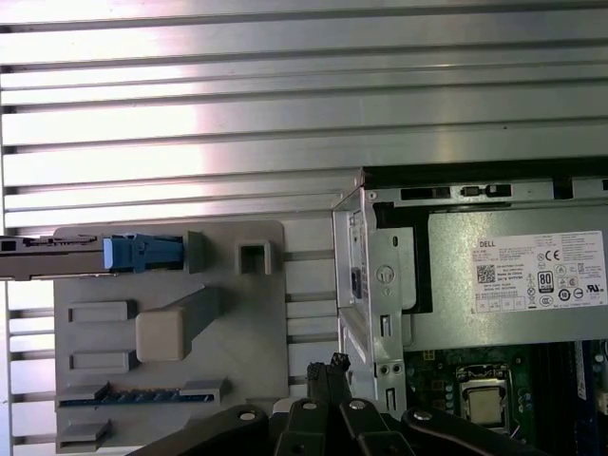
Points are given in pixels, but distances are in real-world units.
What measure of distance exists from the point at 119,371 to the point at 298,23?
0.374 m

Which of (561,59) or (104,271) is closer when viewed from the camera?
(104,271)

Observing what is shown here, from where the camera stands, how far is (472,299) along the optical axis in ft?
0.683

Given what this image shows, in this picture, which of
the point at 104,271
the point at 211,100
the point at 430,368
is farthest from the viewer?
the point at 211,100

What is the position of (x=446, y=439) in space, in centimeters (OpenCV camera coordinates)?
(3.8, 5.4, 9.8)

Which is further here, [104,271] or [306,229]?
[306,229]

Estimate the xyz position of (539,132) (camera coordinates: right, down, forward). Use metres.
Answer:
(0.236, -0.100, 0.374)

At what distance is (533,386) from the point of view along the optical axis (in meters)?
0.347

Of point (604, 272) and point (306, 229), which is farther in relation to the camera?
point (306, 229)

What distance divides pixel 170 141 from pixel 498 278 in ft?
1.012

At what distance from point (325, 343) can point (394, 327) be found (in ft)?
0.590

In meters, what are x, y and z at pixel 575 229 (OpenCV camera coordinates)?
(0.154, -0.002, 0.210)

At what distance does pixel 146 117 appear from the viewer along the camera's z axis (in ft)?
1.199

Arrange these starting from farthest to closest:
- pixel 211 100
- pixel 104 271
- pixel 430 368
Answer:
pixel 211 100 → pixel 430 368 → pixel 104 271

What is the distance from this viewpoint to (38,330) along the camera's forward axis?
35.7cm

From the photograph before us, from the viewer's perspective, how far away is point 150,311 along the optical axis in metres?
0.221

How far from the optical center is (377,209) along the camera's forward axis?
198 mm

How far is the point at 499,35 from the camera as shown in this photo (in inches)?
14.79

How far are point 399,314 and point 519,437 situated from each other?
0.261 meters

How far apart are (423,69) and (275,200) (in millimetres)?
197

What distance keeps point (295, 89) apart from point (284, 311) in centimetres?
21.6

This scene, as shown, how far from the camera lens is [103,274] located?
208 mm

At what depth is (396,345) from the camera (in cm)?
19.5
